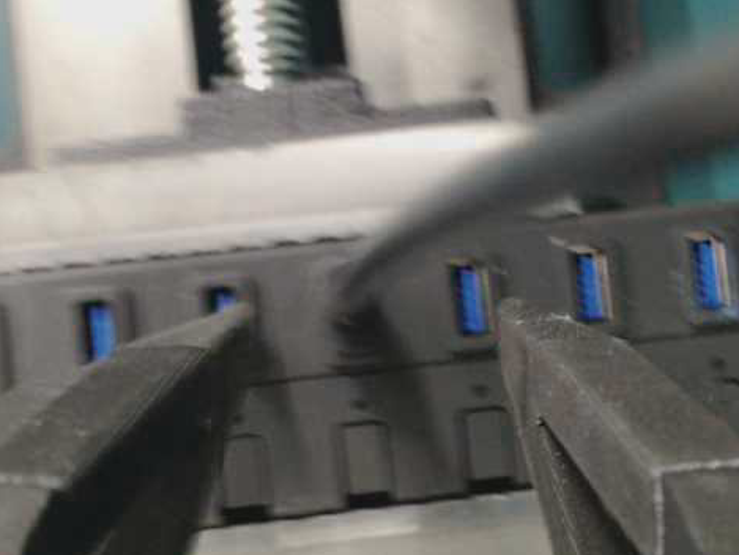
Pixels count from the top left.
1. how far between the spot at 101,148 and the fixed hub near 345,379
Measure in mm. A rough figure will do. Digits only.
58
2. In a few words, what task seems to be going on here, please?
Plugging or unplugging a USB cable
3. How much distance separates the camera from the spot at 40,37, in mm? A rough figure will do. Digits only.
201
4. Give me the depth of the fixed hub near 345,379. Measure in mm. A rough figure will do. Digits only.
171
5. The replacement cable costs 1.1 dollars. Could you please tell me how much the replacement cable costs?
The replacement cable costs 1.1 dollars.
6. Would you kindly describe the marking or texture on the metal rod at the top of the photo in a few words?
Spiral screw thread ridges
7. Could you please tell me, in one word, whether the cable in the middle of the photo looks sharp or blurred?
Blurred
